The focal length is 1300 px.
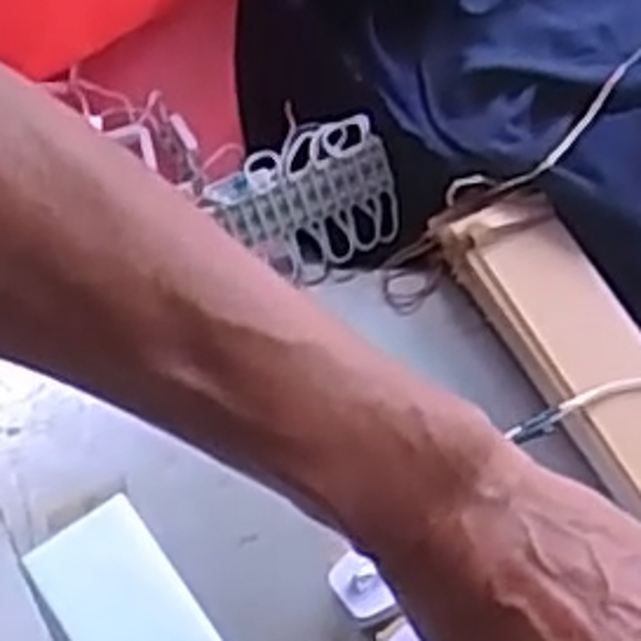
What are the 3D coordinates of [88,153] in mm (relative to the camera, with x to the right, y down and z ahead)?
(-59, -42, 334)

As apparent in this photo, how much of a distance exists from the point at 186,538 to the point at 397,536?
18.9 cm

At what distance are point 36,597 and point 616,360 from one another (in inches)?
10.30

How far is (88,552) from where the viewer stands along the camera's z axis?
0.542 metres

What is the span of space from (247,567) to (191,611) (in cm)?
3.3

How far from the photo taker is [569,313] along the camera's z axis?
56.2 centimetres

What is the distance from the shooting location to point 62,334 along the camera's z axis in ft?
1.116

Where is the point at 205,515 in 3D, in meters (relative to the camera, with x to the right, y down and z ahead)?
(-0.049, 0.083, 0.553)

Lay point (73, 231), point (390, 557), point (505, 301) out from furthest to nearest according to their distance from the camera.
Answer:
point (505, 301)
point (390, 557)
point (73, 231)

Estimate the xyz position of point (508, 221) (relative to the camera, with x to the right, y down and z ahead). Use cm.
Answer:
(8.3, -4.3, 57.1)

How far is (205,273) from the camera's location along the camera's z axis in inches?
13.74

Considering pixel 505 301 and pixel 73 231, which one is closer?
pixel 73 231

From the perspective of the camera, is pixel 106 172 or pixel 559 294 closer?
pixel 106 172

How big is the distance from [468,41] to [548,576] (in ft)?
0.973

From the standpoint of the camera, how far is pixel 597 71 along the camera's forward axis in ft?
1.927

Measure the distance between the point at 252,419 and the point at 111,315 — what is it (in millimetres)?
50

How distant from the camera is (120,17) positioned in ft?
2.044

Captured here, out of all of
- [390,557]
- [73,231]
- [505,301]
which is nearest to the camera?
[73,231]

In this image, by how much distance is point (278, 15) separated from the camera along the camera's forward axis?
60.7 cm

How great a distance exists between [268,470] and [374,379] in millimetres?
40

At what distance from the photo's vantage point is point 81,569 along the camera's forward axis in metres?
0.539

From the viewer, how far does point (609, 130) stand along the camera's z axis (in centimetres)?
57.6
